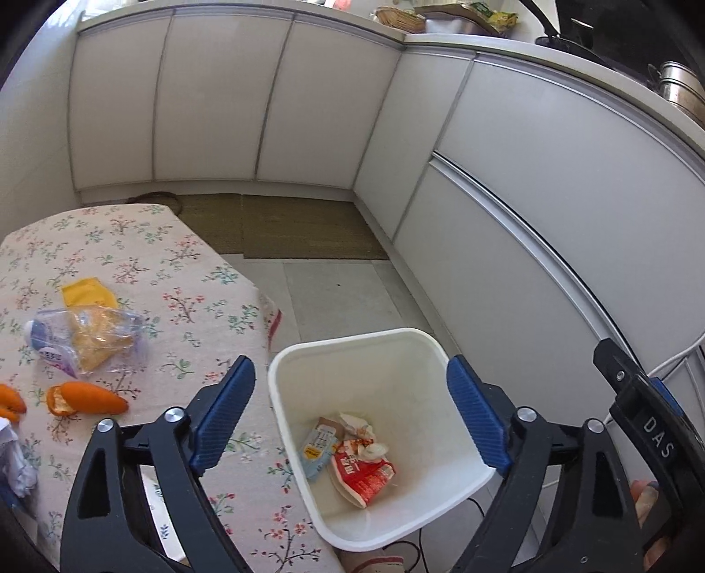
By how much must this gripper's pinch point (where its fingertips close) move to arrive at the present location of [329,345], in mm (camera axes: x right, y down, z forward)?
(-25, 29, 170)

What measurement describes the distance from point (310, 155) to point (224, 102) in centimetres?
38.7

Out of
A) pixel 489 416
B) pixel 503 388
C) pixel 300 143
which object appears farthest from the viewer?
pixel 300 143

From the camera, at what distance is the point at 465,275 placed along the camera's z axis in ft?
1.922

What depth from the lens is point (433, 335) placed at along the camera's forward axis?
74.3 centimetres

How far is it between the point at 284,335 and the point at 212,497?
0.464 m

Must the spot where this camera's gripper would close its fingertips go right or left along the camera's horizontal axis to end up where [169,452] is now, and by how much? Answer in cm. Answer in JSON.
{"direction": "left", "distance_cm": 4.7}

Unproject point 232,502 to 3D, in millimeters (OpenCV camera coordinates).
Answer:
(-98, 175, 155)

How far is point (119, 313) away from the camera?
0.665ft

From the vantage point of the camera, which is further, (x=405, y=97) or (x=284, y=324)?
(x=405, y=97)

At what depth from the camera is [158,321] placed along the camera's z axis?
0.250 meters

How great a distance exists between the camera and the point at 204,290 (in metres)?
0.305

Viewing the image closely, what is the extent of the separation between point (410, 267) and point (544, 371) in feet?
1.564

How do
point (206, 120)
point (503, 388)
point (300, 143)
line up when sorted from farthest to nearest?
point (300, 143) > point (206, 120) > point (503, 388)

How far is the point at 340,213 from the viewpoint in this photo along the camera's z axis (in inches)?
42.52

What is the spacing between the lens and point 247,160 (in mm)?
858

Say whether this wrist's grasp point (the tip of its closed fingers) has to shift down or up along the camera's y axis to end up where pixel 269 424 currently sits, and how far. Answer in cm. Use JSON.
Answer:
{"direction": "down", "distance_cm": 8.9}

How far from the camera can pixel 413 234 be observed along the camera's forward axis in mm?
756

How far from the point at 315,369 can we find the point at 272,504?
170 millimetres

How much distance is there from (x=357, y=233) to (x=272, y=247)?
0.340m

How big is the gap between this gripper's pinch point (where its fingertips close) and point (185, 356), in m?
0.203

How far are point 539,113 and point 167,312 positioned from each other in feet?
2.256

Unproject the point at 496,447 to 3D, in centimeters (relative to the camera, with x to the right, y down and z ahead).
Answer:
(4.3, 4.7, 6.2)

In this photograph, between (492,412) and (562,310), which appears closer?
(492,412)

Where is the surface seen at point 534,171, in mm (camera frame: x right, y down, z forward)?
(345, -221, 394)

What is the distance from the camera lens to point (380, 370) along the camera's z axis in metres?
0.369

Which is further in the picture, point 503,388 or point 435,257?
point 435,257
